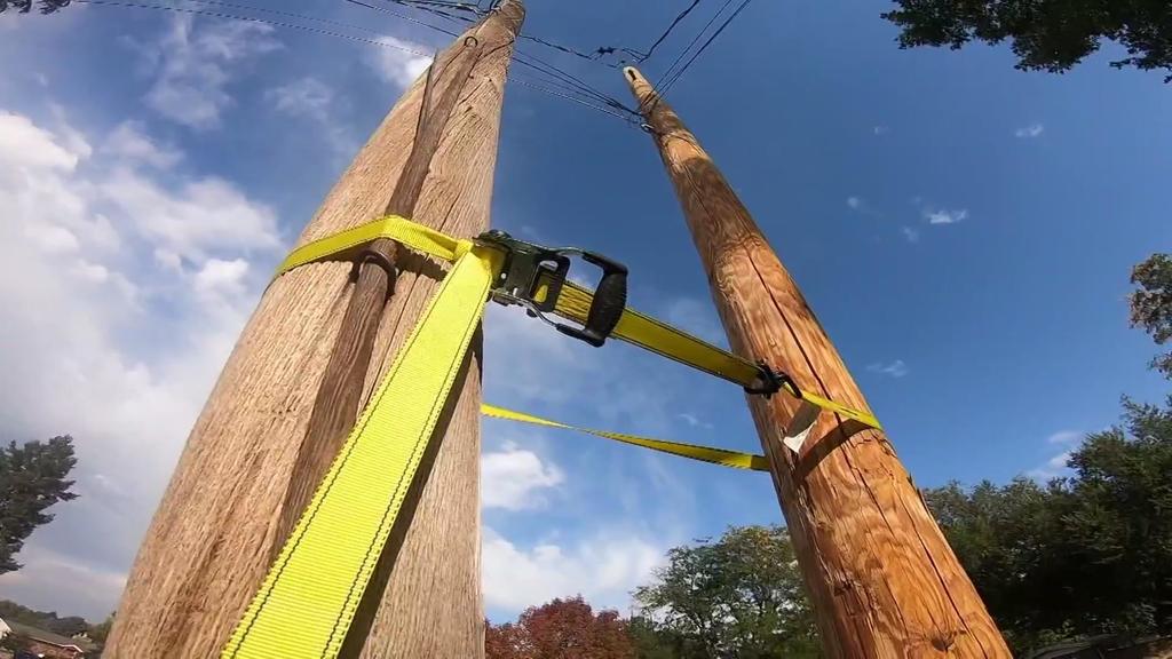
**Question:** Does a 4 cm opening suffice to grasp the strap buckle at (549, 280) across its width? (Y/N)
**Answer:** N

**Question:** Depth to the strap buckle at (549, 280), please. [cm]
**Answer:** 83.1

